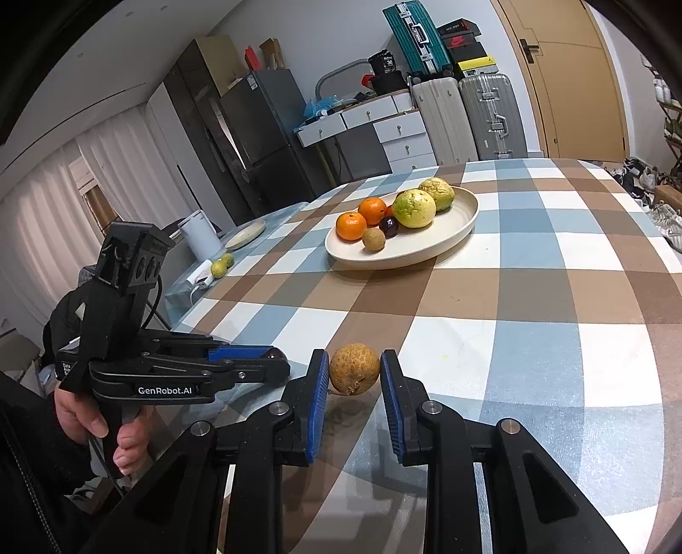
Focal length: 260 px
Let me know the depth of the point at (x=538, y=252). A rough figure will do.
20 centimeters
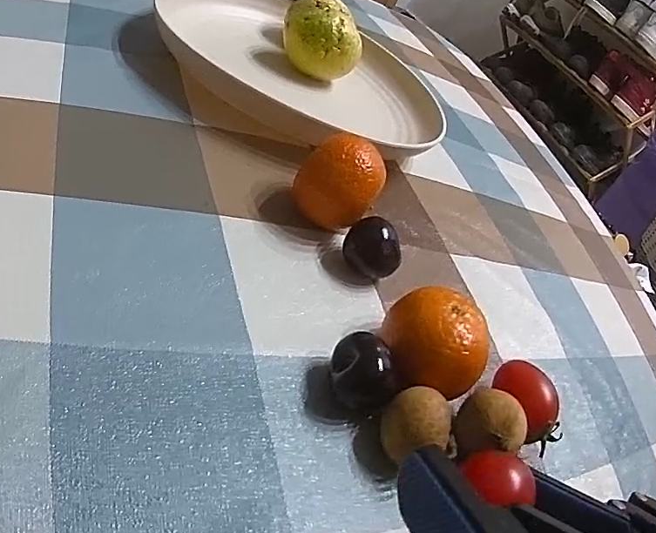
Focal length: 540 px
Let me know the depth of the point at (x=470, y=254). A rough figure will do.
30 centimeters
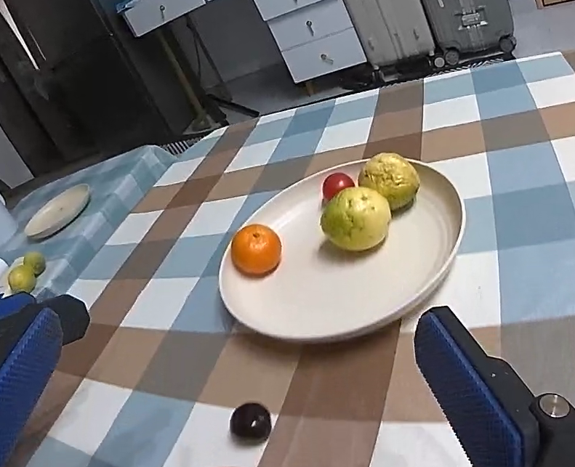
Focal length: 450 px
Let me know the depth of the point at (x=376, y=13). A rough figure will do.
161 centimeters
